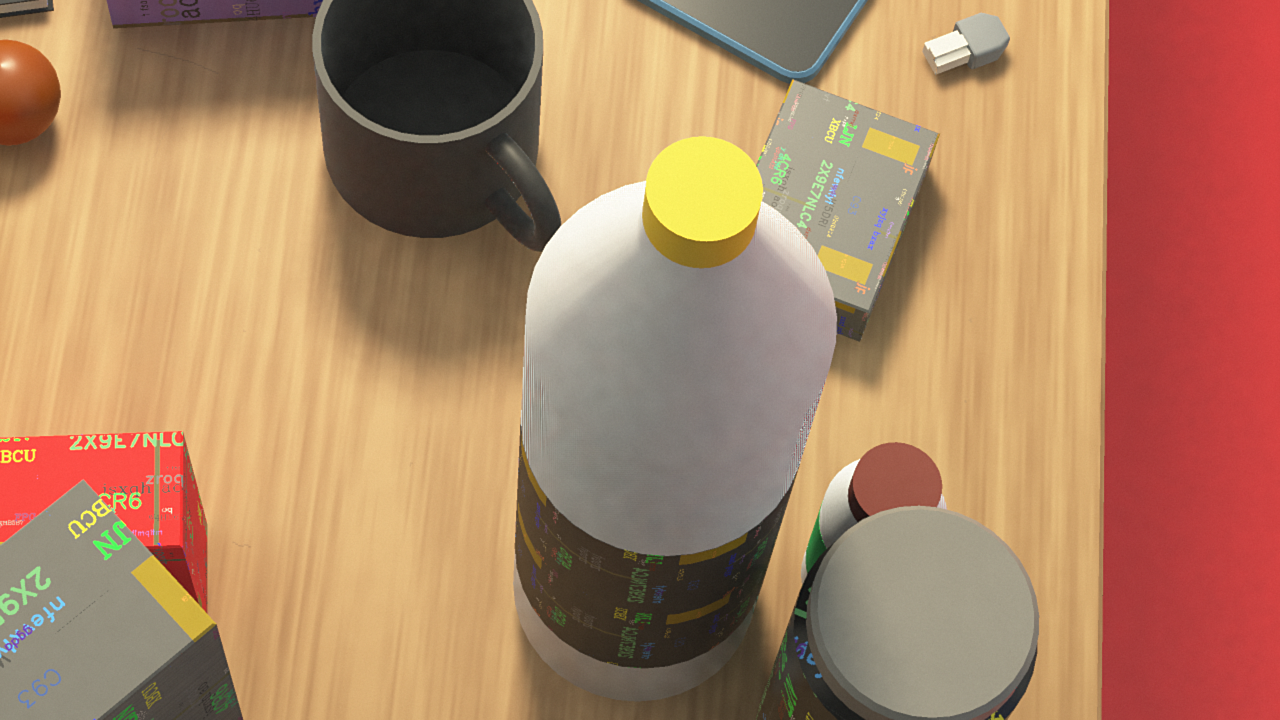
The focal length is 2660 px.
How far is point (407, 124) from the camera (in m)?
1.027
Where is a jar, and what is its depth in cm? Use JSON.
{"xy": [908, 625], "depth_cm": 80.4}
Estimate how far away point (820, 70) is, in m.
1.052
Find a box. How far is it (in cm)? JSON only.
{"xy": [845, 189], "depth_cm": 100.0}
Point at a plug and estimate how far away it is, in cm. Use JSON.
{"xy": [968, 44], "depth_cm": 104.8}
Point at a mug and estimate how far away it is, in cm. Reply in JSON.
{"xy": [435, 93], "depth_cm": 103.3}
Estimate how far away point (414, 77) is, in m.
1.035
